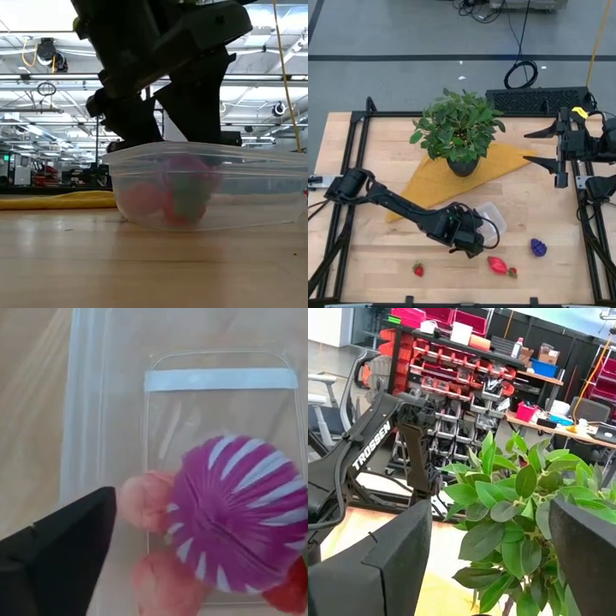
Where does the red strawberry at [293, 593] sit relative to the end effector, in its frame, along all three axes, in mm? A rough figure will do.
right 28, down 32, back 10

